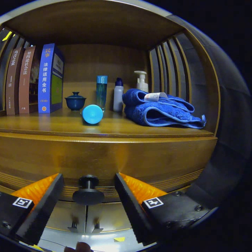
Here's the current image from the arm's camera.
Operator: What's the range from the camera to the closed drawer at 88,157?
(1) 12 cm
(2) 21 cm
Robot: 1
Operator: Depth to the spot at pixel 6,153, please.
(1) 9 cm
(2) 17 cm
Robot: 1
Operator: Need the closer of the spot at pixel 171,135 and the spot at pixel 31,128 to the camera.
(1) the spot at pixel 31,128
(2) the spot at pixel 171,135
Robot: 1
